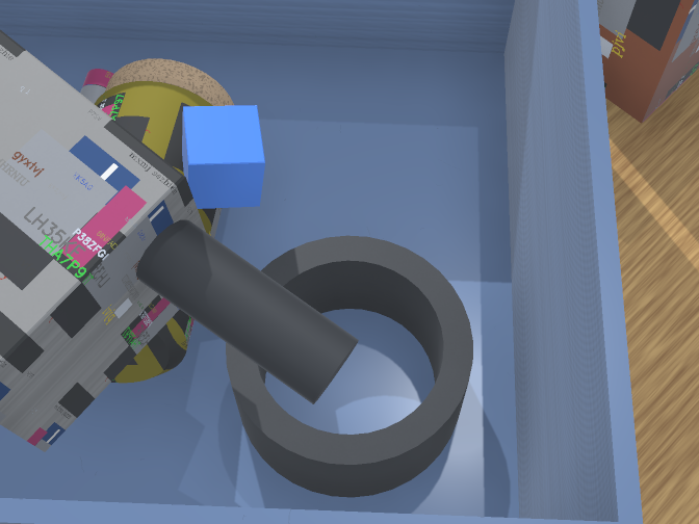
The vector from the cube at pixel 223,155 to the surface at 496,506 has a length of 0.185 m.
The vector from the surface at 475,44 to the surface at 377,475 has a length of 0.244 m.
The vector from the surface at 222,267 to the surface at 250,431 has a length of 0.125 m.
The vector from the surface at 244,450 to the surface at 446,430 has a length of 0.090 m.
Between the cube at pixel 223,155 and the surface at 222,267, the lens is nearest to the surface at 222,267.
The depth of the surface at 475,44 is 0.538 m.
